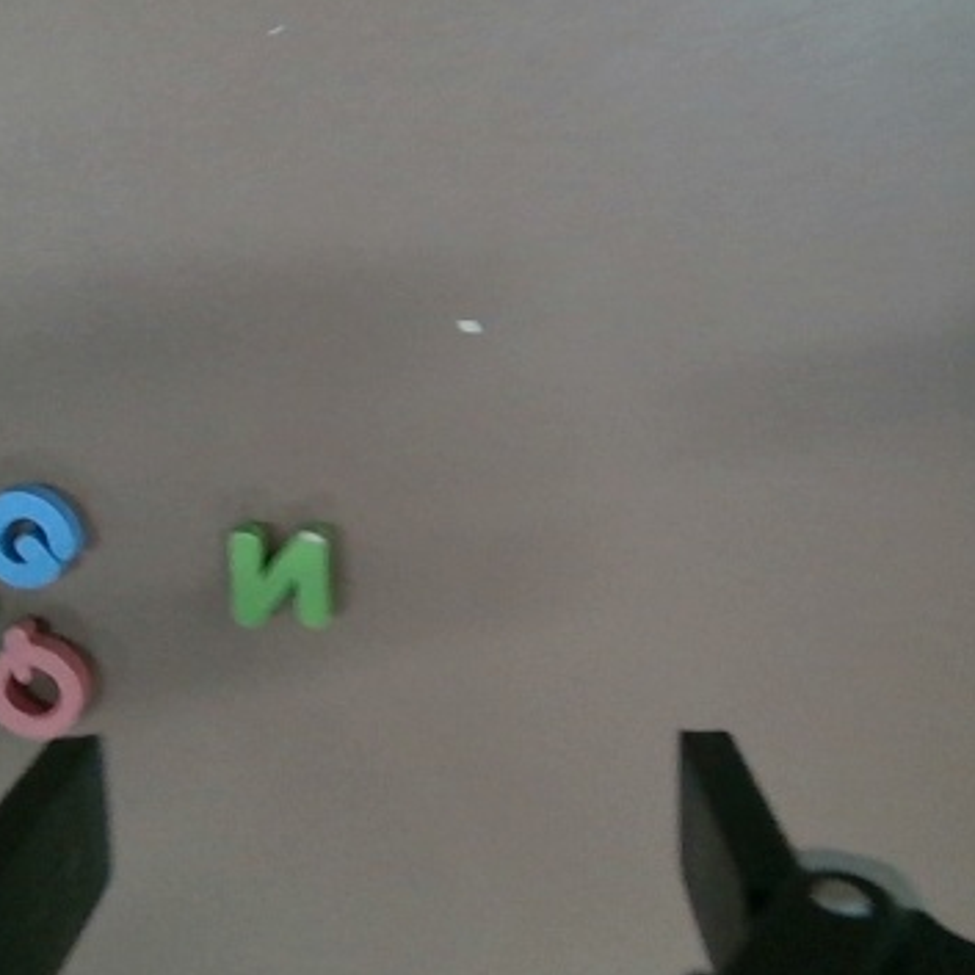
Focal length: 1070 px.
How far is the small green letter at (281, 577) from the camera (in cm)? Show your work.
Actual size ≈ 3.1 cm
Opposite edges: (230, 577), (330, 577)
Apparent size = 330 - 230 = 100 px
Distance from the camera = focal length * actual size / apparent size = 1070 * 3.1 / 100 = 33.2 cm
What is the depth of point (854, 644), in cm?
33.7
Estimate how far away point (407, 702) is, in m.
0.347
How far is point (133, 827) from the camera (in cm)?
36.1
